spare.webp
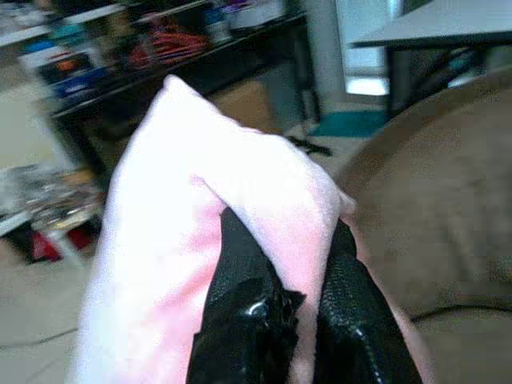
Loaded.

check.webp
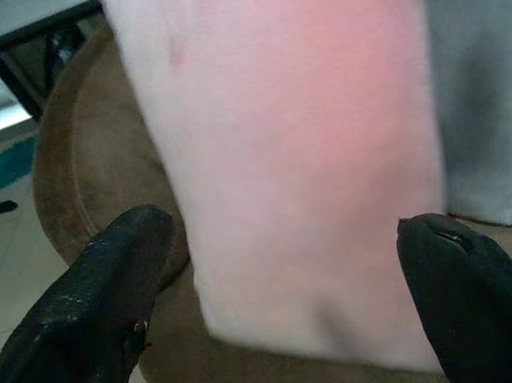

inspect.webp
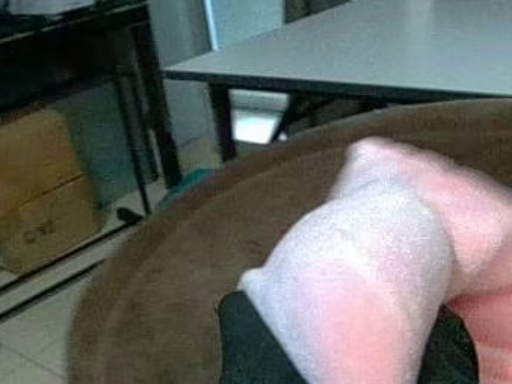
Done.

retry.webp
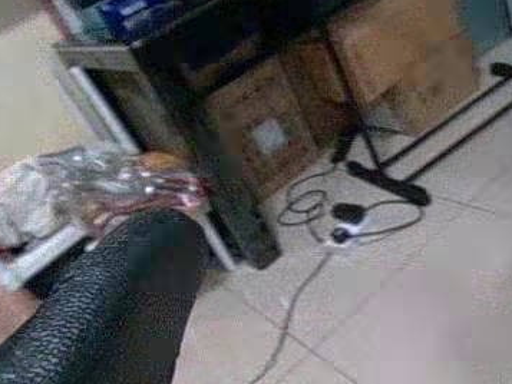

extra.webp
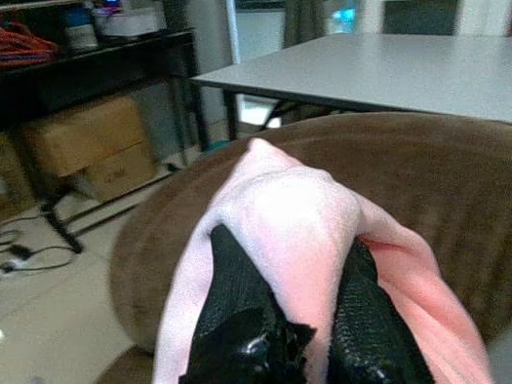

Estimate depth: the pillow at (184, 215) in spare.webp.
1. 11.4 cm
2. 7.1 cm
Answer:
1
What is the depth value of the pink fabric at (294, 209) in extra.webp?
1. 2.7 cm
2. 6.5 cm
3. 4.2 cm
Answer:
2
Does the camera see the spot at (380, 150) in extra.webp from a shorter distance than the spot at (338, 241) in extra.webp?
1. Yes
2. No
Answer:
2
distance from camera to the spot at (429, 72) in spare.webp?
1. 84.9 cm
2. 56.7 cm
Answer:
1
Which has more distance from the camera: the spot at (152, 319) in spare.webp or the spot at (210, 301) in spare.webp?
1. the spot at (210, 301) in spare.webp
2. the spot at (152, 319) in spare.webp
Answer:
2
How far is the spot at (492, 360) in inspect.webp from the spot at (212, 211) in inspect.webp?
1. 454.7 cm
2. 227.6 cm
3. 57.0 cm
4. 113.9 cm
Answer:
3
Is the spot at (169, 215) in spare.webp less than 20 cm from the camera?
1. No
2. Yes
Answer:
2
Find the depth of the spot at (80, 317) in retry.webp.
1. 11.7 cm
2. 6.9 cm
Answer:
2
